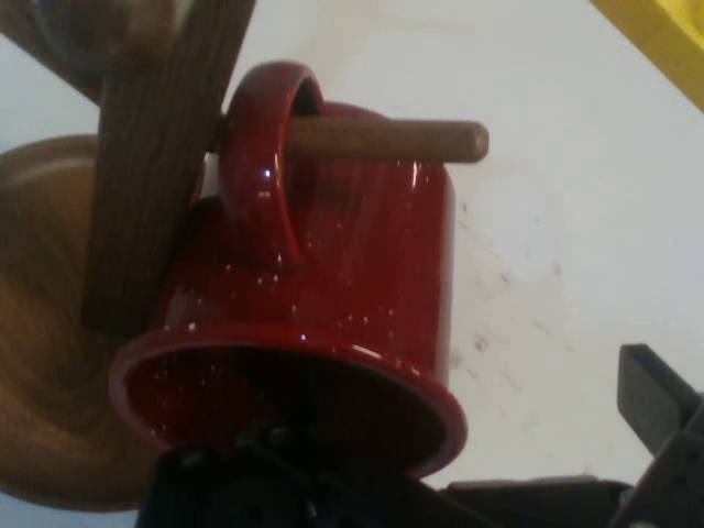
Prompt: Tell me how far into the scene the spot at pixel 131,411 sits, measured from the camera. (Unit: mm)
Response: 190 millimetres.

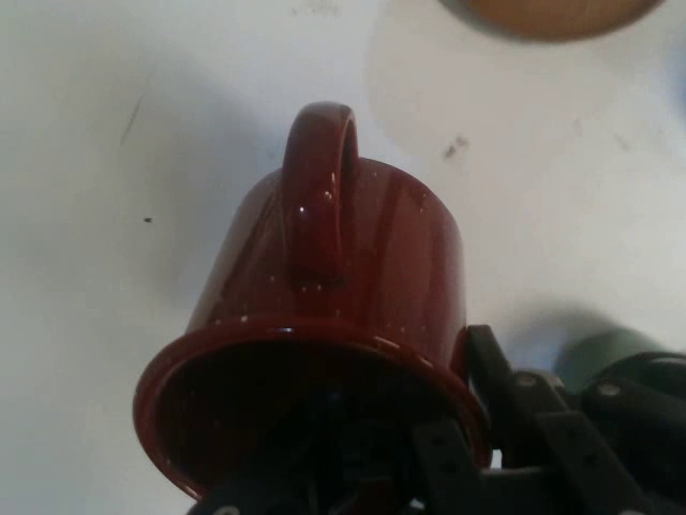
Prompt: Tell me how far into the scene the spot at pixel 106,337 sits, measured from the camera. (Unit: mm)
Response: 420 millimetres.

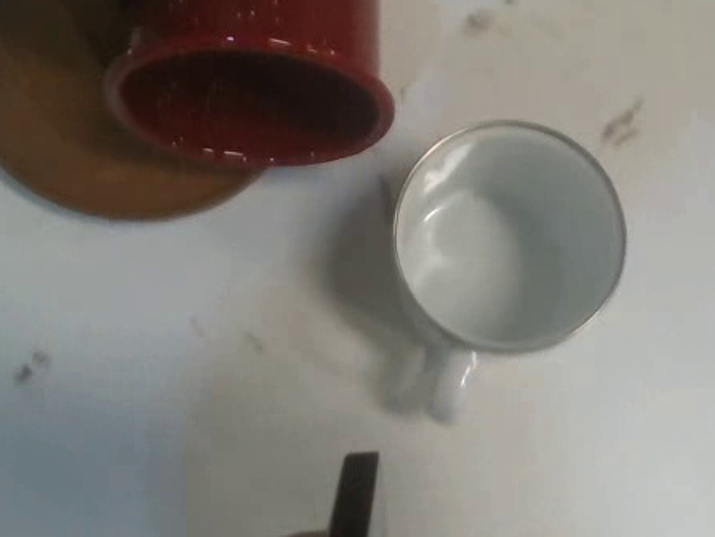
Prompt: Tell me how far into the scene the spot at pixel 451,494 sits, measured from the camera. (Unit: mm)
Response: 408 millimetres.

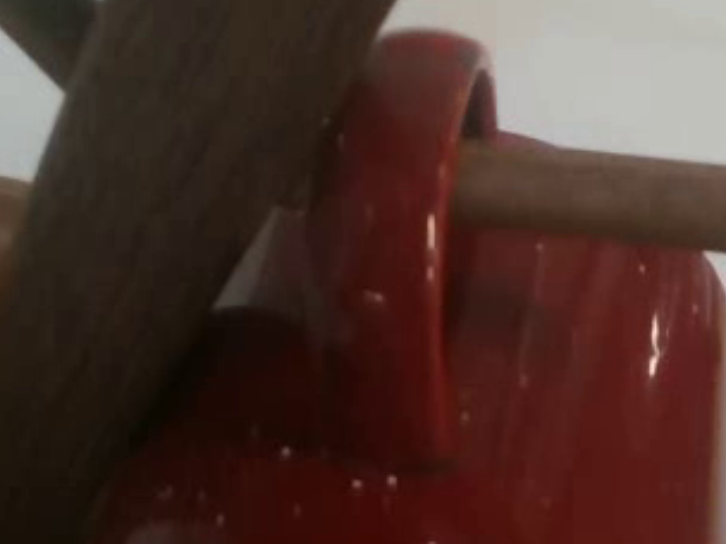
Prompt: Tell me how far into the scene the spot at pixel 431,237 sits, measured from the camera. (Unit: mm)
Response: 149 millimetres.

